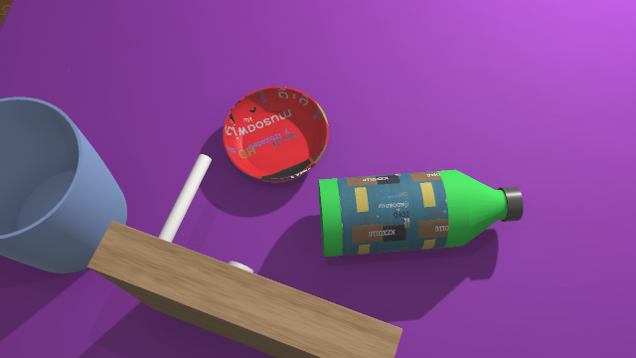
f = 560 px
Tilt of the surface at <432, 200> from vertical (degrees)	84
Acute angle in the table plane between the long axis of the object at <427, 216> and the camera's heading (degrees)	86
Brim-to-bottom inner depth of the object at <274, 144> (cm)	2
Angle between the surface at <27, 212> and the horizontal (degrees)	1
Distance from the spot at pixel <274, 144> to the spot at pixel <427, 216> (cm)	17
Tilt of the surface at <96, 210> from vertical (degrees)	2
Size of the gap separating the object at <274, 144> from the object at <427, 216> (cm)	2
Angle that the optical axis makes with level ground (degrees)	67
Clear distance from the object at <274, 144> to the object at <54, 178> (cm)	10
